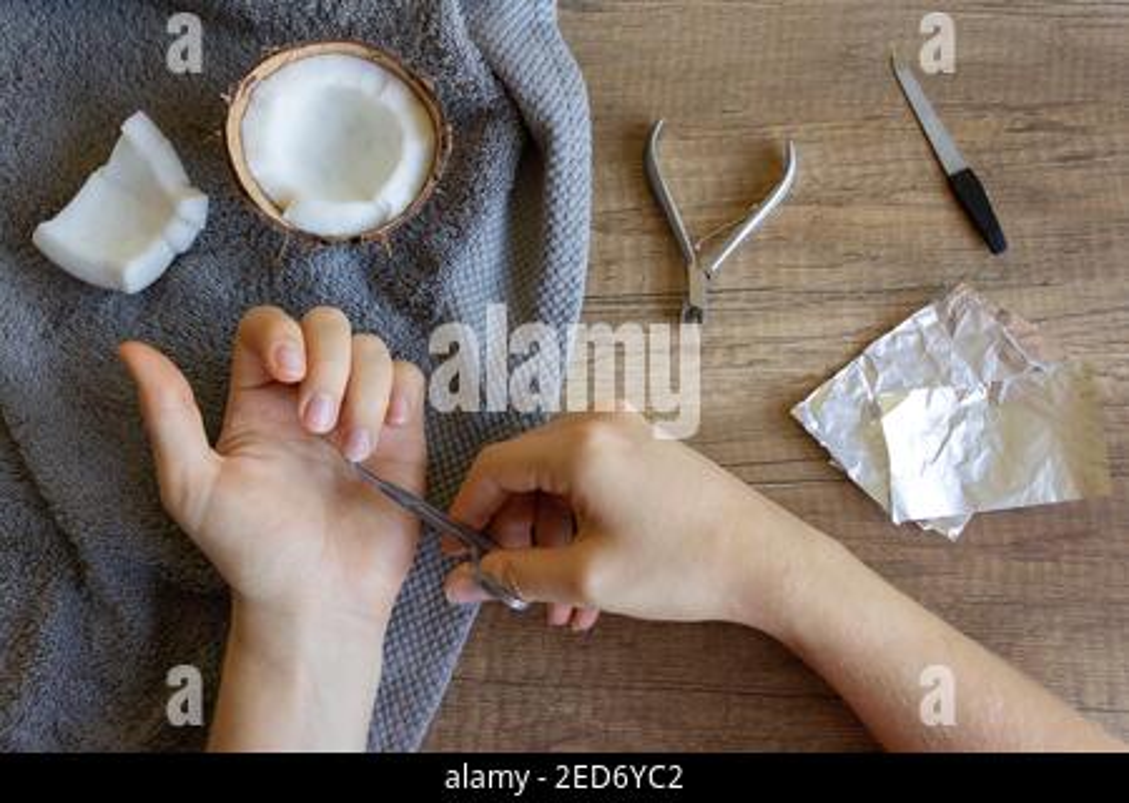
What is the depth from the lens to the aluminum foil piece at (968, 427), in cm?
68.3
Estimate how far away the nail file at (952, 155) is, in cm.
71.9
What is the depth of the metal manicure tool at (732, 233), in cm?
70.8
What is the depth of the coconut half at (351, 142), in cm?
66.7
